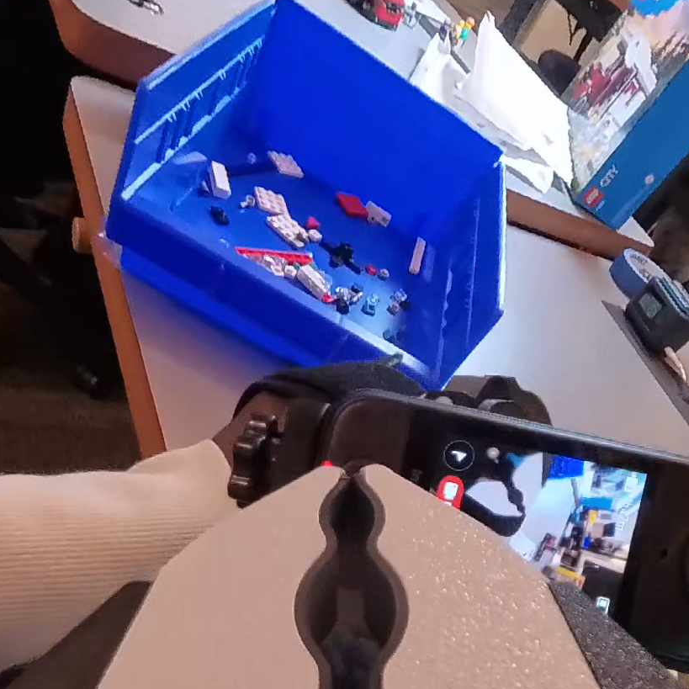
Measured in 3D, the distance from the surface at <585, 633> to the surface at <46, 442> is 1215 mm.
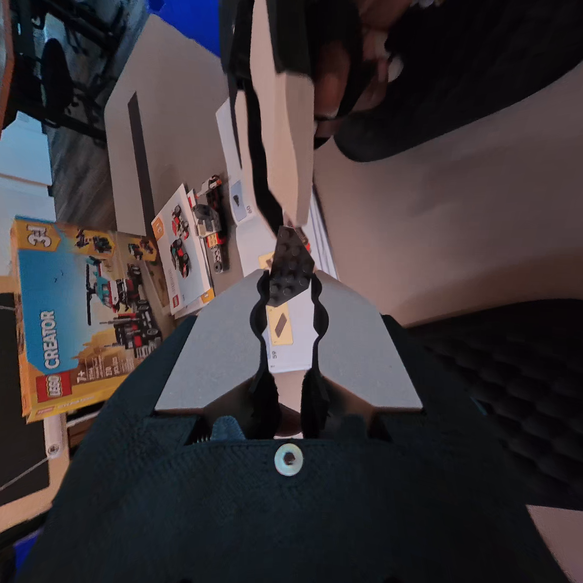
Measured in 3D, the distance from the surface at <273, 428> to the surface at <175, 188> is 452 mm.
